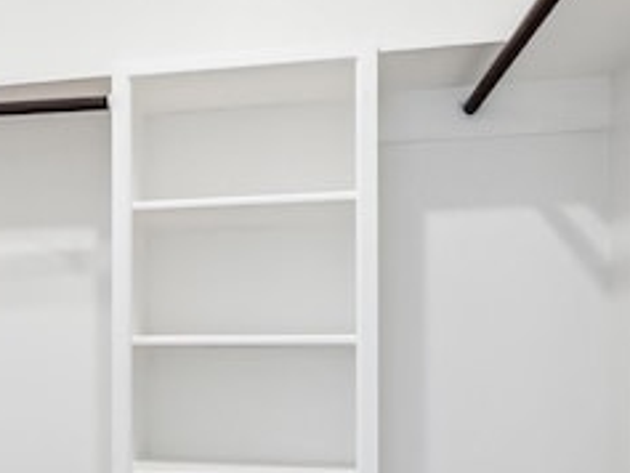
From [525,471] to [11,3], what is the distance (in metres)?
2.00

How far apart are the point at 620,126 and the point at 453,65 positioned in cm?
44

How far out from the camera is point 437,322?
7.42 feet

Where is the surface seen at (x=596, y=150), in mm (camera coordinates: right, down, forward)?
(699, -203, 2331)

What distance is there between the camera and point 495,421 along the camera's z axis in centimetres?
222

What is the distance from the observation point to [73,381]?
7.29 ft

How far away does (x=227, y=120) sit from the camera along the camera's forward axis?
2304 mm

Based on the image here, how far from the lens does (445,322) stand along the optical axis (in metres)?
2.26

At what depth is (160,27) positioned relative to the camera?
235 centimetres

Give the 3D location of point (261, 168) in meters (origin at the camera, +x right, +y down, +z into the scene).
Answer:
(-0.16, -0.18, 2.30)

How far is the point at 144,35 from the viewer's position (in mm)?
2352

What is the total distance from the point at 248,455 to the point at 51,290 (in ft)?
2.52

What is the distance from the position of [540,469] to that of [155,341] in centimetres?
109

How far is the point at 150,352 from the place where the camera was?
84.6 inches

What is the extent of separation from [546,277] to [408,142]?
1.69ft

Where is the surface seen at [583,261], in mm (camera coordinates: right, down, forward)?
(672, 85, 2282)

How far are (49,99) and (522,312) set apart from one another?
1.38m

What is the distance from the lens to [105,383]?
2.22 meters
